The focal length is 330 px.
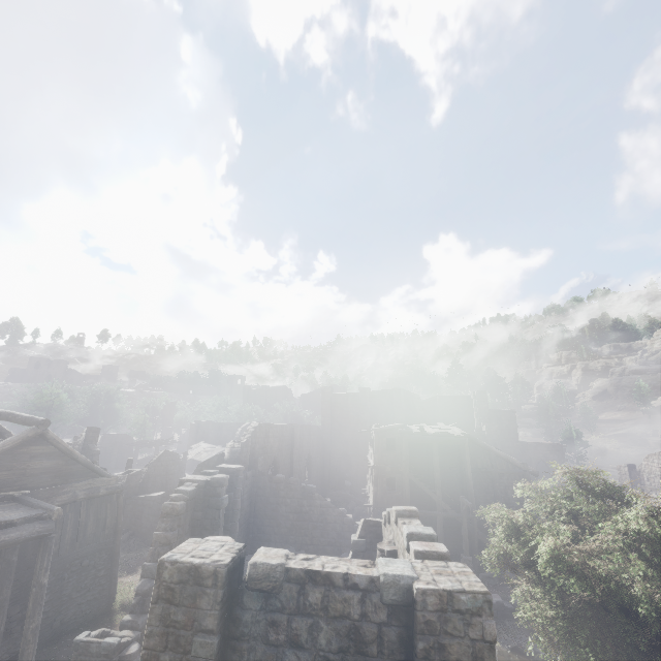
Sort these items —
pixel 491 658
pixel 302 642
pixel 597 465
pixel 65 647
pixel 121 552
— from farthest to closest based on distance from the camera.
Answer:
pixel 597 465 → pixel 121 552 → pixel 65 647 → pixel 302 642 → pixel 491 658

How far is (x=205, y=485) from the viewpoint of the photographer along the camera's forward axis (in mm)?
15992

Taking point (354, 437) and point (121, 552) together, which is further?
point (354, 437)

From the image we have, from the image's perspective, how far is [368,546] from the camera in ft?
49.0

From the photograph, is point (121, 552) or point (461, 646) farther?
point (121, 552)

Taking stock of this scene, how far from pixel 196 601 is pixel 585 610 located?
10254mm

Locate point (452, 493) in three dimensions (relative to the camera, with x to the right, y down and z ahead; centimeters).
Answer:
(956, 1270, 2581)

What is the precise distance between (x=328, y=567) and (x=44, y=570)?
1201 cm

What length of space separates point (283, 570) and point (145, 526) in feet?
79.4

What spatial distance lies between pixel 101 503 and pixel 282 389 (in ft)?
174

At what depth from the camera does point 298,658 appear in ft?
19.0

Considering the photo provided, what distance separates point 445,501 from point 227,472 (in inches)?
663

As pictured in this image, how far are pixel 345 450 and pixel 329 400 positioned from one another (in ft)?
21.1

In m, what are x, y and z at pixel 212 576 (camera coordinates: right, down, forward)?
(-2.14, 4.46, 5.98)

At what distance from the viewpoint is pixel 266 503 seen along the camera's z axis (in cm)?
2412

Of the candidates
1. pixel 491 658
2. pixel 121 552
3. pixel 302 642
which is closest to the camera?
pixel 491 658

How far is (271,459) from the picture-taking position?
28188mm

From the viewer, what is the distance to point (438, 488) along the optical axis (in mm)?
23953

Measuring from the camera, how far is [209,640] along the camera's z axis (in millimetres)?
5664

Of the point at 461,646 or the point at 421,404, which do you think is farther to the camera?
the point at 421,404

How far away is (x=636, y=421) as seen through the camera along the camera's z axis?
76.6 m

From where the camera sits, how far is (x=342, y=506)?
35.2 meters

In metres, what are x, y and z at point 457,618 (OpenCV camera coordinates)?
(2.14, 4.86, 5.58)
